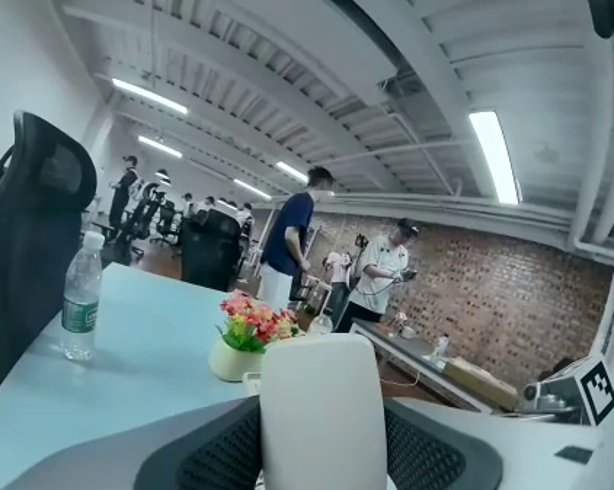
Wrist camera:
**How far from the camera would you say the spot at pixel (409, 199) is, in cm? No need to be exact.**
337 cm

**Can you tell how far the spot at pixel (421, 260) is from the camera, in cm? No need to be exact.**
323 cm

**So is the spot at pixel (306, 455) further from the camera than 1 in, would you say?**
yes

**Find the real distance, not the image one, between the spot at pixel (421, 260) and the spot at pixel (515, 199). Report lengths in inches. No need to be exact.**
69 in

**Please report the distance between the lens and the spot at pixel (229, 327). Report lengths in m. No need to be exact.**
0.41 m

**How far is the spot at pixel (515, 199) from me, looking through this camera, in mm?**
1673 mm

